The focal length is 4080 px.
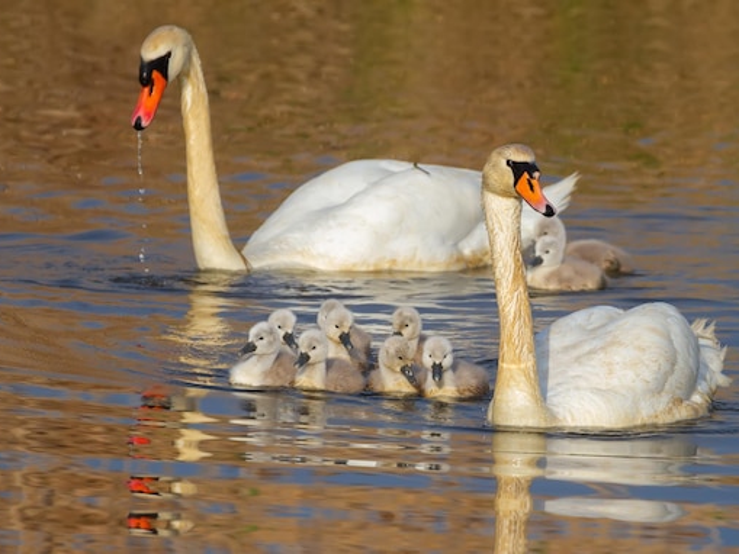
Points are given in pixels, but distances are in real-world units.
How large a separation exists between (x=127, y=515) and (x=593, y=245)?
41.5 ft

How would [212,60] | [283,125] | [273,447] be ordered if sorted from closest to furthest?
1. [273,447]
2. [283,125]
3. [212,60]

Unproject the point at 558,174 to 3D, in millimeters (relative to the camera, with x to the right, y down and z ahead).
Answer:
(1553, -842, 33534)

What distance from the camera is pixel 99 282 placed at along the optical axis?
26.0 m

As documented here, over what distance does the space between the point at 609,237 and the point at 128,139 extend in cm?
800

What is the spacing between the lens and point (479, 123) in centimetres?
3881

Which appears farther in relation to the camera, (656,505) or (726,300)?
(726,300)

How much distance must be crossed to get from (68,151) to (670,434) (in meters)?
17.1

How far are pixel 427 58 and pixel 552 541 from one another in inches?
1273

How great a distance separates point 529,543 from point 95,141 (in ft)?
73.5

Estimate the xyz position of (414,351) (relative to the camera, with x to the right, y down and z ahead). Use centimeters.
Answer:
(23, 38, 2075)

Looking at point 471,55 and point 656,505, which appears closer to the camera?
point 656,505

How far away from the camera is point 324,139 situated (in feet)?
120

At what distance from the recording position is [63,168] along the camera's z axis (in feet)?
111

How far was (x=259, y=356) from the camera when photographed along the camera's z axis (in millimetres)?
20640

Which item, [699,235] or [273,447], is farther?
[699,235]

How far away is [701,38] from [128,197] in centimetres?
2023

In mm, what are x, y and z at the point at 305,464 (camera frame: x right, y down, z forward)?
(-263, 774, 16781)

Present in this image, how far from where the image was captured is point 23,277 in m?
26.0

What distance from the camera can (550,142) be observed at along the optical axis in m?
36.6

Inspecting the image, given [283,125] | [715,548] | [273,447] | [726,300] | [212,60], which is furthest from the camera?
[212,60]

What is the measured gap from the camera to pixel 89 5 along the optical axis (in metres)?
52.2

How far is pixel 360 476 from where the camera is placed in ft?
53.7
